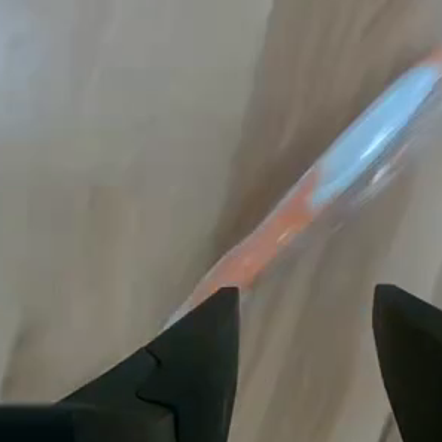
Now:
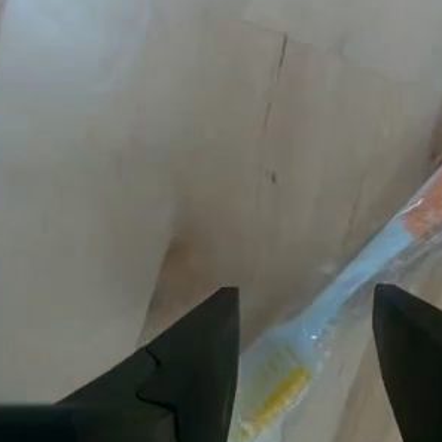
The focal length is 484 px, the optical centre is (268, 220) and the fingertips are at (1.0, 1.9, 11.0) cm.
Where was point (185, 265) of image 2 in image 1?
[30, 352]
